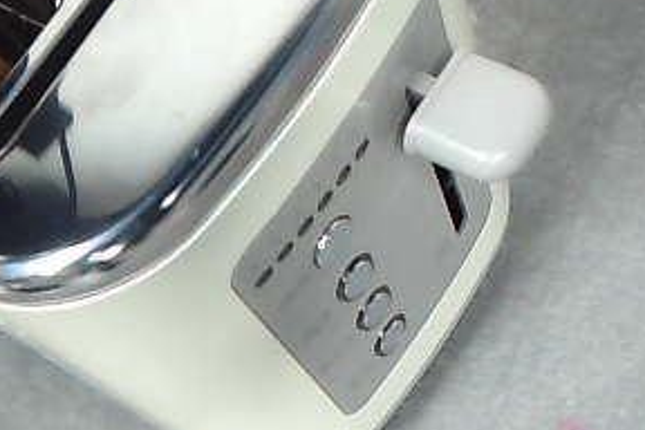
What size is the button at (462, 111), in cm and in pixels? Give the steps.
True span ≈ 3.0 cm
Edge pixels: (420, 95), (539, 142)
Apparent span = √((539 - 420)² + (142 - 95)²) = 128 px
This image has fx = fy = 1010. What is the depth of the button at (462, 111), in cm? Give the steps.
Distance from the camera = focal length · true span / apparent span = 1010 · 3.0 / 128 = 23.7 cm
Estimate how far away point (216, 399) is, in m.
0.259
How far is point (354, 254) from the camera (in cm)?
25.5
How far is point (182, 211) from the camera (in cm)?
20.0
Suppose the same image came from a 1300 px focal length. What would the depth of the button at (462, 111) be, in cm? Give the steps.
Distance from the camera = focal length · true span / apparent span = 1300 · 3.0 / 128 = 30.5 cm
